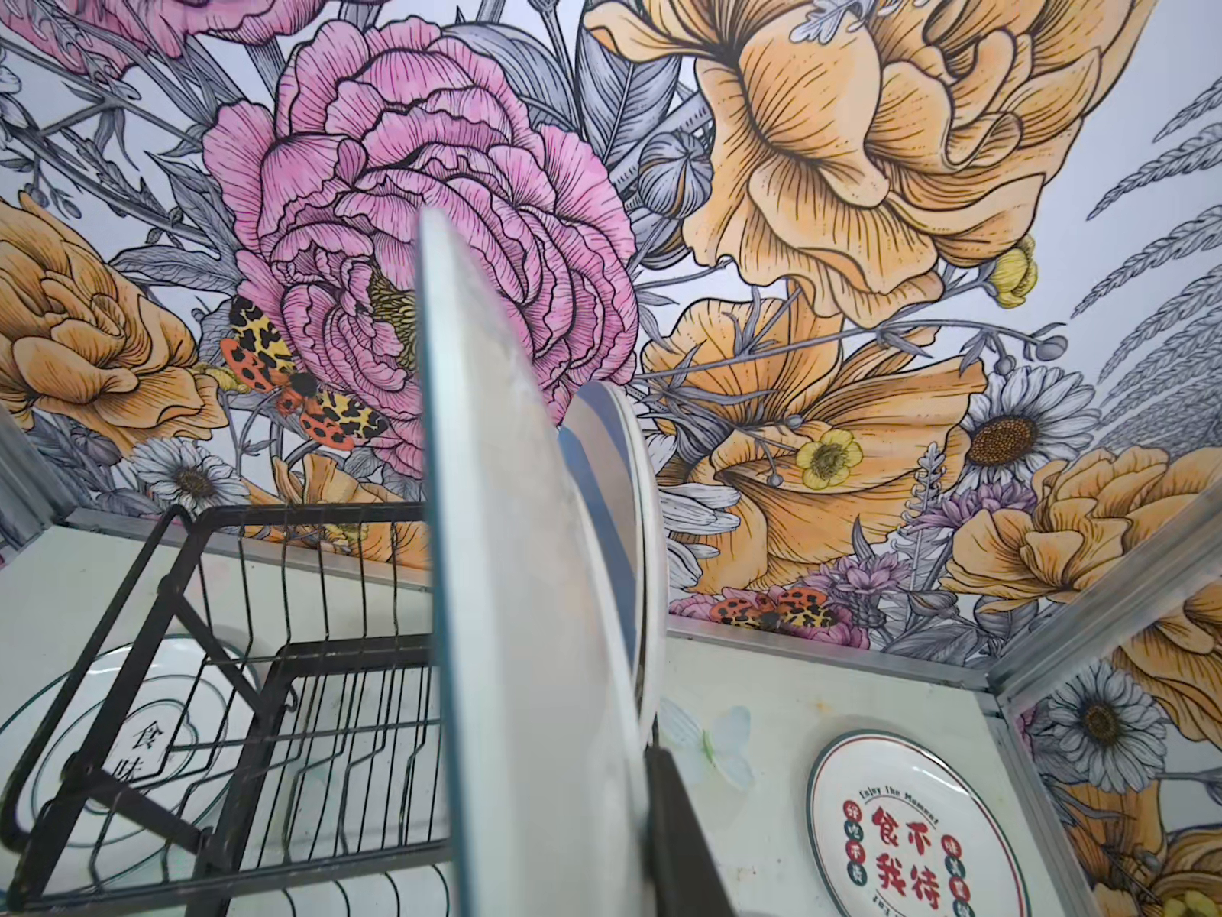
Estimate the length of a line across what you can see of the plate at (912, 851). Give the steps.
Physical size ~ 18.7 cm
Opposite edges: (808, 824), (997, 824)
Apparent size = 997 - 808 = 189 px
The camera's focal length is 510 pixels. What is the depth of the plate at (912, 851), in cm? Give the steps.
Distance = focal length * physical size / apparent size = 510 * 18.7 / 189 = 50.5 cm
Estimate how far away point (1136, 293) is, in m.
0.366
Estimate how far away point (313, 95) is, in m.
0.343
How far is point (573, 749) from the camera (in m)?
0.064
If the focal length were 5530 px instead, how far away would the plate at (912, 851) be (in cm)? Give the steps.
Distance = focal length * physical size / apparent size = 5530 * 18.7 / 189 = 547.1 cm
